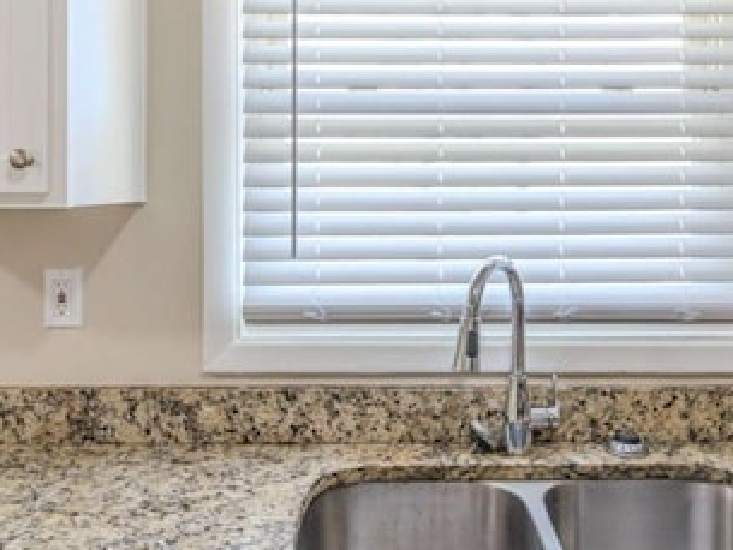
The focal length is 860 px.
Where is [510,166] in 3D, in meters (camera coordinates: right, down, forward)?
(0.29, -0.22, 1.70)

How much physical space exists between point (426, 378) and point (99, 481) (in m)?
0.63

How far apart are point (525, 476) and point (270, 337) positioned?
571mm

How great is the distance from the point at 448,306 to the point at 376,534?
452mm

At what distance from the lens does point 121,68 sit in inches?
62.7

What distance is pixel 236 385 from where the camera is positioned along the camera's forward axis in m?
1.73

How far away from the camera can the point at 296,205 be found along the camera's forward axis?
5.64 ft

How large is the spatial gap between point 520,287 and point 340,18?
645mm

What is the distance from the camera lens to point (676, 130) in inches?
66.0

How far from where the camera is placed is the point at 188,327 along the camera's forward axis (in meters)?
1.75

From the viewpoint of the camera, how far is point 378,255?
5.63 feet

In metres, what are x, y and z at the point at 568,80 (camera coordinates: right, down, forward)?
(0.40, -0.39, 1.67)

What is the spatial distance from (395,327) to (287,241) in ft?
0.92

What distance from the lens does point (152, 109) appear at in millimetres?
1717

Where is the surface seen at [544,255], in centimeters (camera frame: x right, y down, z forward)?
(36, -4, 170)

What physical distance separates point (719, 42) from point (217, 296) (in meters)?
1.14

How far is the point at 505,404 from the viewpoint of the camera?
5.33 ft

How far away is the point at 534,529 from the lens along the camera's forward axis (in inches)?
56.5
